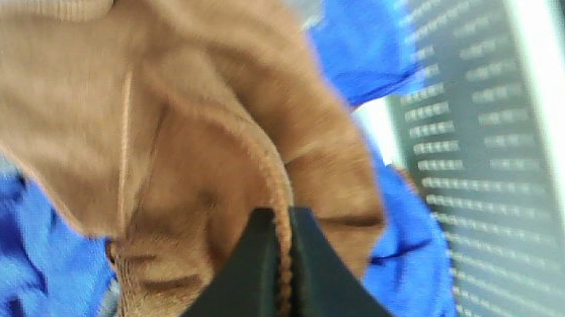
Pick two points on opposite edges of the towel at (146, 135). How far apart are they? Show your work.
Physical size ≈ 14.7 cm
Endpoints: (24, 169), (328, 85)
Apparent size = sqrt((328 - 24)^2 + (169 - 85)^2) = 315 px
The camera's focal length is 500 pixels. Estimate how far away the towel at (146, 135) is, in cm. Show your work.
Distance from the camera = focal length * physical size / apparent size = 500 * 14.7 / 315 = 23.3 cm
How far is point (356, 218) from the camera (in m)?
0.254
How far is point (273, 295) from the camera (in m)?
0.084
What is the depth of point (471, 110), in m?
0.234
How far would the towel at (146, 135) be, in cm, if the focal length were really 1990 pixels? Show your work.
Distance from the camera = focal length * physical size / apparent size = 1990 * 14.7 / 315 = 92.9 cm
